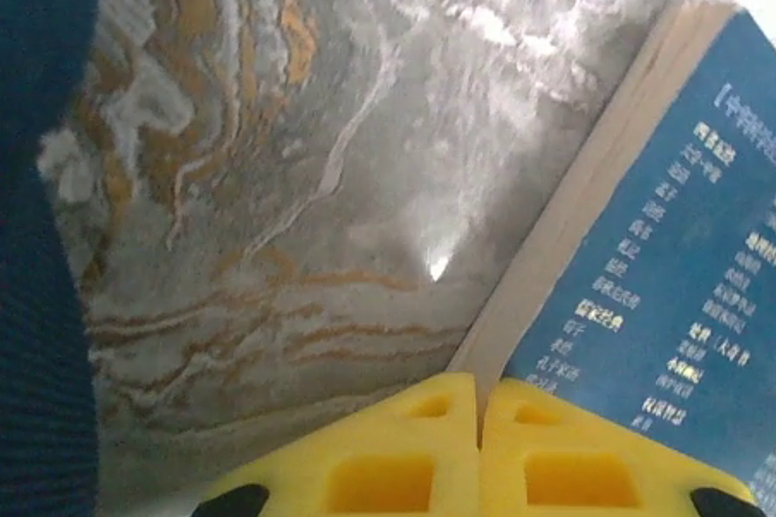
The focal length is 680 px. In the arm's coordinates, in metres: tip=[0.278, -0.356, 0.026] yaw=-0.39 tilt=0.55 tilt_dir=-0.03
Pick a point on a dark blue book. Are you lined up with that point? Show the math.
Dark blue book: at (771, 320)
Spot straight below the gripper: (439, 379)
Error right in the picture ≈ 0.053 m
Error up in the picture ≈ 0.003 m
Picture right, in the arm's axes = (cos(yaw), sin(yaw)) = (cos(-0.39), sin(-0.39)) = (0.925, -0.380)
Picture up, in the arm's axes = (-sin(yaw), cos(yaw)) = (0.380, 0.925)
Move = error right × picture right + error up × picture up = 0.053 × (0.925, -0.380) + 0.003 × (0.380, 0.925) = (0.050, -0.017) m
New position = tip + move = (0.278, -0.356) + (0.050, -0.017) = (0.328, -0.373) m
Length of the move = √(0.050² + (-0.017)²) = 0.053 m
Lined up (within 0.02 m)? 0.053 ≥ 0.02, so no
